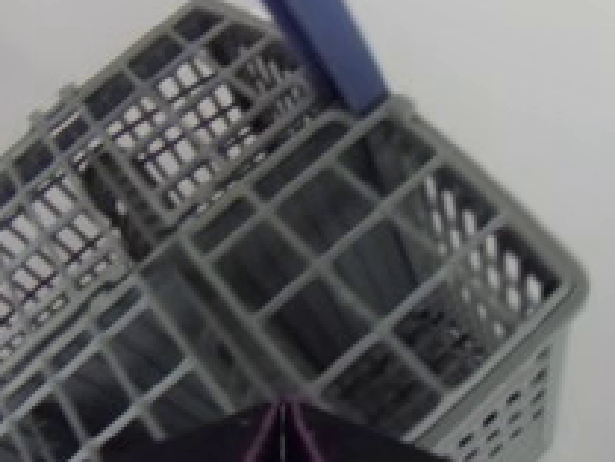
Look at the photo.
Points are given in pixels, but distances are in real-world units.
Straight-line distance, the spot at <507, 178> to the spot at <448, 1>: 0.121 meters.
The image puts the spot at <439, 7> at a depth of 0.336 meters.
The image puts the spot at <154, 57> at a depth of 0.179 meters.
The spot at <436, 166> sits 0.131 meters from the camera.
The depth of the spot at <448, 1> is 0.337 meters.
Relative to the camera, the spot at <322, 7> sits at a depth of 0.141 meters.
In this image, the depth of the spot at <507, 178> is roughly 0.269 meters.
